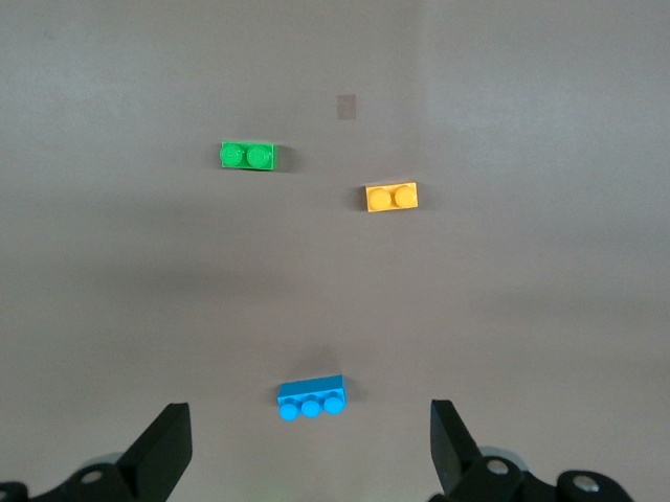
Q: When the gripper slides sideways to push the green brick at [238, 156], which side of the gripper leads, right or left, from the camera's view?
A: left
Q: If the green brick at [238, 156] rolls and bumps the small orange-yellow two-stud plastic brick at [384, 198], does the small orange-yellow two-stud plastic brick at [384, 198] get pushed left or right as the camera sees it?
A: right
